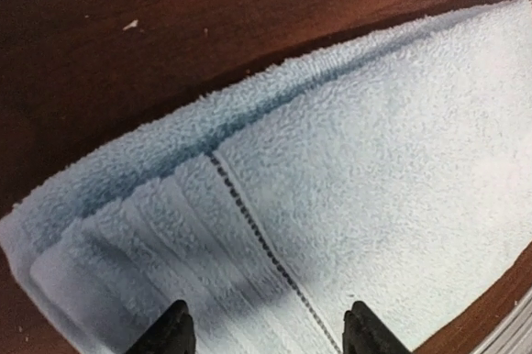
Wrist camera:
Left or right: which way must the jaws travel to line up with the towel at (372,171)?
right

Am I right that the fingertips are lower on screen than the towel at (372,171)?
yes

